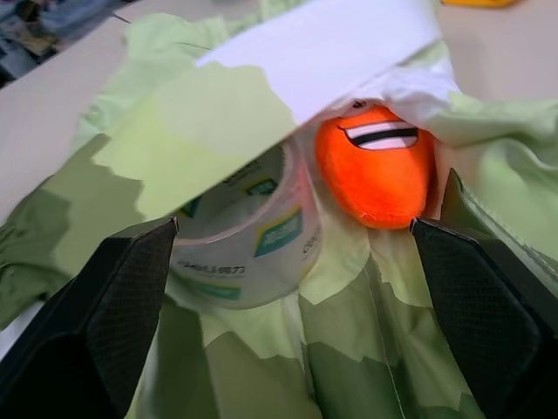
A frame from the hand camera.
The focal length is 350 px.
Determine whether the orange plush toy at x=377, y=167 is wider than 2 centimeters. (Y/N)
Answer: Y
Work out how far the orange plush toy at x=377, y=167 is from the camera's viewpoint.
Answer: 14.1 centimeters
